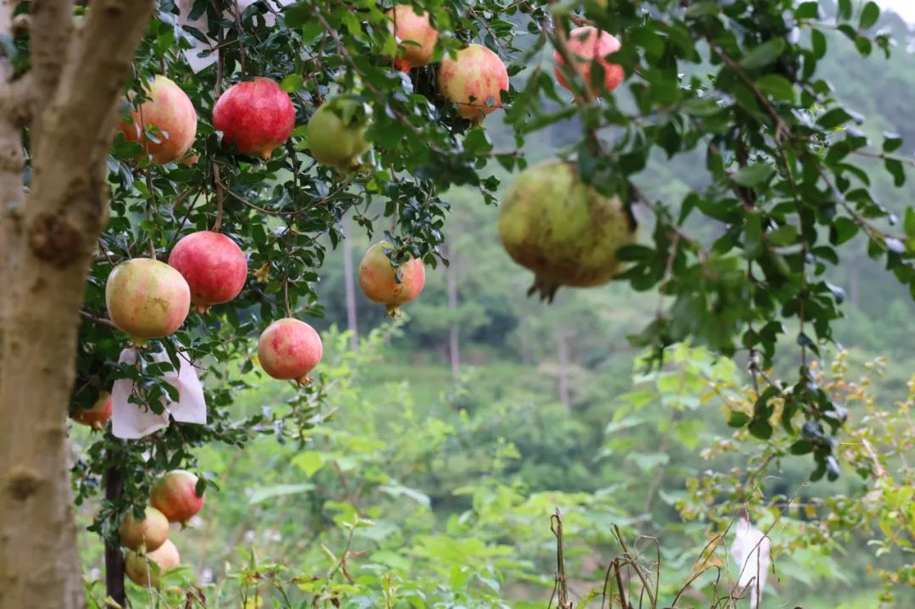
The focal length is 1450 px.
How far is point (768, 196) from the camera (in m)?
1.140
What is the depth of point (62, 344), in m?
1.024
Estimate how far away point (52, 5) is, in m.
1.048
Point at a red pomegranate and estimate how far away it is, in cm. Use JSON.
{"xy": [164, 119], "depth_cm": 141.8}
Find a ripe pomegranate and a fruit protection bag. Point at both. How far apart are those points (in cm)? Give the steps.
Ripe pomegranate: pixel (562, 227), depth ~ 110.1 cm
Fruit protection bag: pixel (146, 416), depth ~ 167.7 cm
Offset in the image plane ~ 47.8 cm
Depth offset = 167.7 - 110.1 = 57.6 cm
Total distance = sqrt(offset in the image plane**2 + depth offset**2) = sqrt(47.8**2 + 57.6**2) = 74.9 cm
